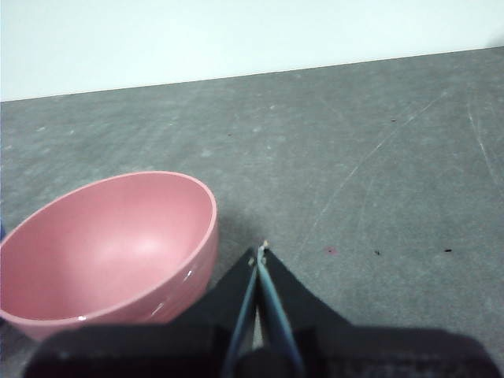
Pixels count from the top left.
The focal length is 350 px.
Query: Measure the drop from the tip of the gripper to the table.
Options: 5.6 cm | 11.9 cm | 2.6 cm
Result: 11.9 cm
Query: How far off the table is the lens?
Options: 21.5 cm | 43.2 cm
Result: 21.5 cm
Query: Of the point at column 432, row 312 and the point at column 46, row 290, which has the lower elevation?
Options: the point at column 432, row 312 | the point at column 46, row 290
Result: the point at column 432, row 312
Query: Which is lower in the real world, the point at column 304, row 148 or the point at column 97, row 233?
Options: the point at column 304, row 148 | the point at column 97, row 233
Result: the point at column 304, row 148
